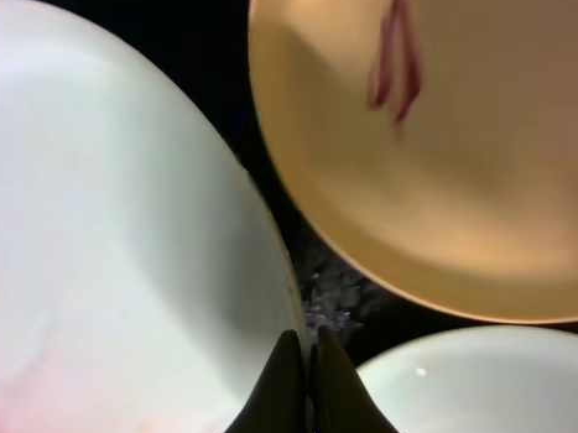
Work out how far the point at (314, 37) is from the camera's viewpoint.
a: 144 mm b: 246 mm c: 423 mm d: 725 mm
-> a
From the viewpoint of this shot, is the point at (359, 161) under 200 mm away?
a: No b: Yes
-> b
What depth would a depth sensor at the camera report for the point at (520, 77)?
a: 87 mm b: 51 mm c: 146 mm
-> c
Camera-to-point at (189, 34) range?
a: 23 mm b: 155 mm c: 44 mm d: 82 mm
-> b
